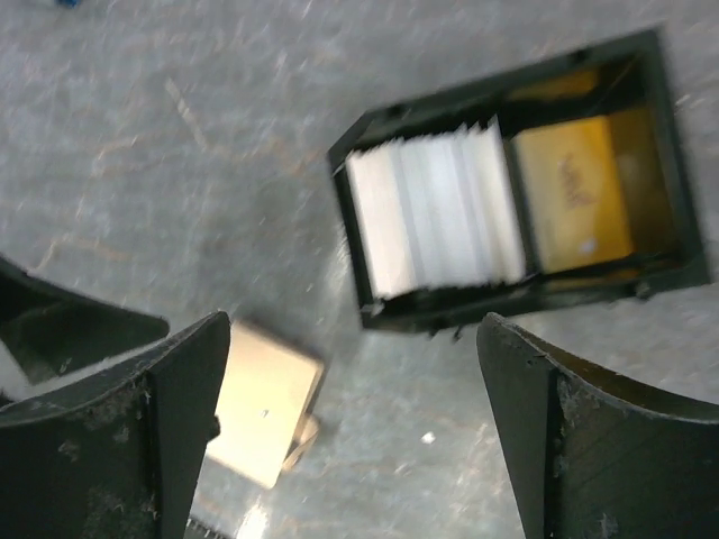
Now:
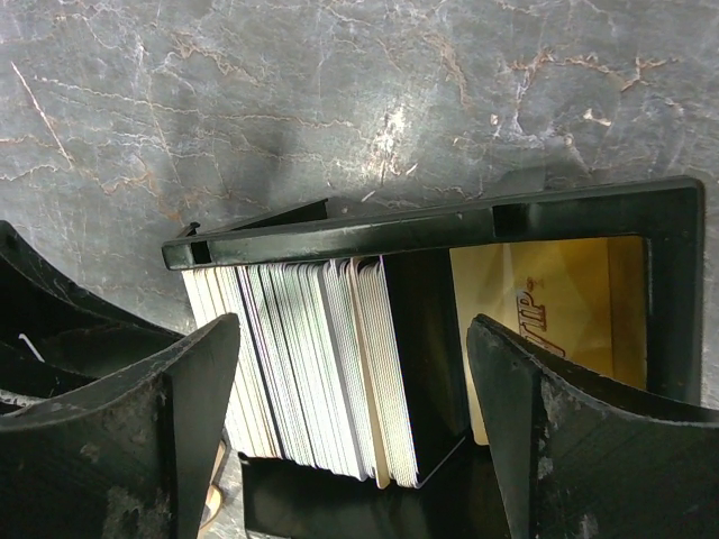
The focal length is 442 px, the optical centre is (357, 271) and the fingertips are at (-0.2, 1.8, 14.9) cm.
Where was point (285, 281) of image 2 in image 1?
[433, 146]
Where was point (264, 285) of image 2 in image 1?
[417, 151]
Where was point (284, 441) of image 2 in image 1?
[424, 266]
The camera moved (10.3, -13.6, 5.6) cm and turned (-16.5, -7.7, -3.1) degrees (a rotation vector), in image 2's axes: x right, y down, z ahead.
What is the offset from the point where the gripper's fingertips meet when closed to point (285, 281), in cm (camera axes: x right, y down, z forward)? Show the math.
In image 1: (433, 146)
Lens distortion: small
Corrected for the turn = (433, 146) rotated by (16.5, 7.7, 3.1) degrees = (524, -9)
Disparity in y = -9 - 281 = -290 px
Pixels from centre = -9 - 271 = -280 px
Depth = (focal length * move down - pixels from centre * move ahead) / disparity = (442 * (-13.6) - (-280) * 5.6) / (-290) = (-6011.2 - (-1568)) / (-290) = -4443.2 / (-290) = 15.3 cm
Right of the camera = (x - centre x) * depth / focal length = (285 - 357) * 15.3 / 442 = -2.5 cm
Down from the camera = (y - centre y) * depth / focal length = (281 - 271) * 15.3 / 442 = 0.3 cm
From the fingertips = (right, down, depth) - fingertips = (-2.5, 0.3, 15.3) - (-0.2, 1.8, 14.9) = (-2.3, -1.5, 0.4) cm
Would closing now pinch that exact spot? maybe
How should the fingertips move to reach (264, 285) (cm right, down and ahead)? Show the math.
In image 1: (417, 151)
Lens distortion: small
Corrected for the turn = (417, 151) rotated by (16.5, 7.7, 3.1) degrees = (503, -3)
Disparity in y = -3 - 285 = -288 px
Pixels from centre = -3 - 271 = -274 px
Depth = (focal length * move down - pixels from centre * move ahead) / disparity = (442 * (-13.6) - (-274) * 5.6) / (-288) = (-6011.2 - (-1534.4)) / (-288) = -4476.8 / (-288) = 15.5 cm
Right of the camera = (x - centre x) * depth / focal length = (264 - 357) * 15.5 / 442 = -3.3 cm
Down from the camera = (y - centre y) * depth / focal length = (285 - 271) * 15.5 / 442 = 0.5 cm
From the fingertips = (right, down, depth) - fingertips = (-3.3, 0.5, 15.5) - (-0.2, 1.8, 14.9) = (-3.1, -1.3, 0.6) cm
Would closing now pinch that exact spot? maybe
